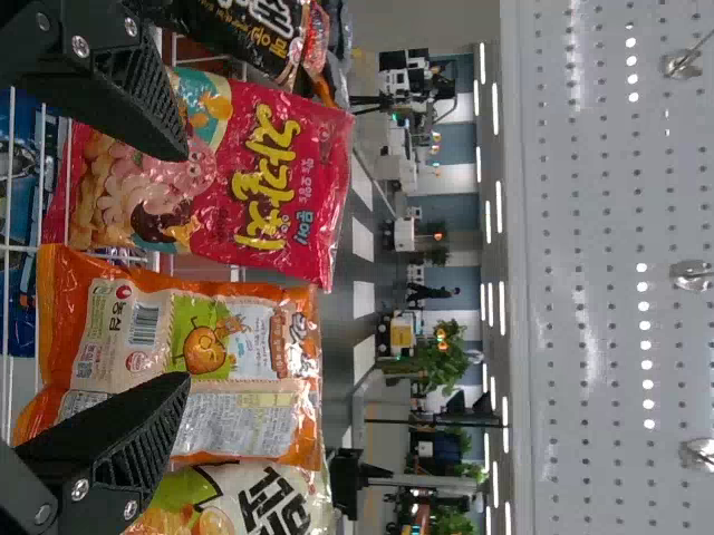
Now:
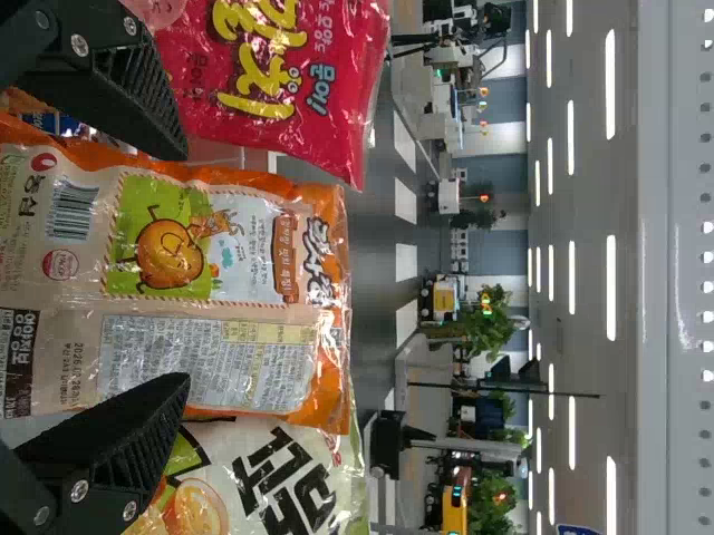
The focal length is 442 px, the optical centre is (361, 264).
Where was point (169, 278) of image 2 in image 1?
[204, 366]
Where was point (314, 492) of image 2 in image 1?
[295, 514]
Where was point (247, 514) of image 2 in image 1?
[248, 532]
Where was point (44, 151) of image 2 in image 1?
[122, 283]
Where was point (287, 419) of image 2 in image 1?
[277, 460]
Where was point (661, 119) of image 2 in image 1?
[521, 258]
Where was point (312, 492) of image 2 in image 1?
[294, 514]
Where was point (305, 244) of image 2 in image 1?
[291, 334]
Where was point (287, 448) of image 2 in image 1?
[276, 482]
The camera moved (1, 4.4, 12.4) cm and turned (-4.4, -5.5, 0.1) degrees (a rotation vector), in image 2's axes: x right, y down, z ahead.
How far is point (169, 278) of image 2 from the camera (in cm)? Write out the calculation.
Same point in image 1: (204, 366)
Lens distortion: small
Corrected for the turn = (204, 366) rotated by (4.4, 5.5, -0.1) degrees = (252, 329)
Parallax in x = 252 - 169 = 83 px
Pixels from centre = 252 - 361 = -109 px
Depth = (focal length · move right - pixels from centre · move ahead) / parallax = (442 · 1 - (-109) · 12.4) / 83 = (442 - (-1351.6)) / 83 = 1793.6 / 83 = 21.6 cm
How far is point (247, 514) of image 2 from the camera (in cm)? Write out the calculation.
Same point in image 1: (248, 532)
Lens distortion: small
Corrected for the turn = (248, 532) rotated by (4.4, 5.5, -0.1) degrees = (296, 483)
Parallax in x = 296 - 247 = 49 px
Pixels from centre = 296 - 361 = -65 px
Depth = (focal length · move right - pixels from centre · move ahead) / parallax = (442 · 1 - (-65) · 12.4) / 49 = (442 - (-806)) / 49 = 1248 / 49 = 25.5 cm
